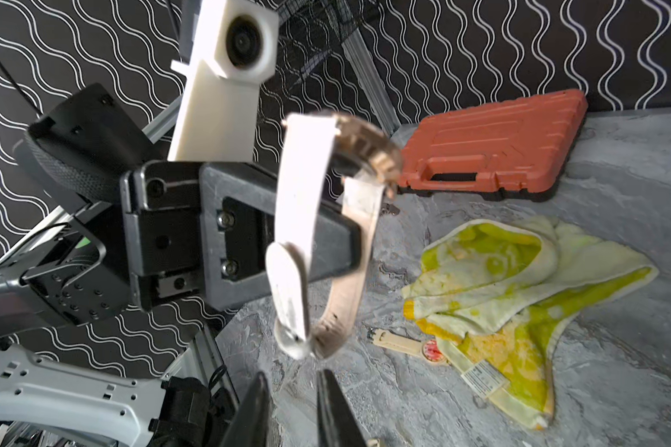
Q1. How far is the beige watch located at (319, 134) displaced sideways from the gripper fingers in centimeters? Format: JSON Count right as positive.
A1. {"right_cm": 0.5}

Q2. How much more must the gripper move forward for its fingers to be level with the beige watch located at (319, 134) in centimeters? Format: JSON
A2. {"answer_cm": 0.8}

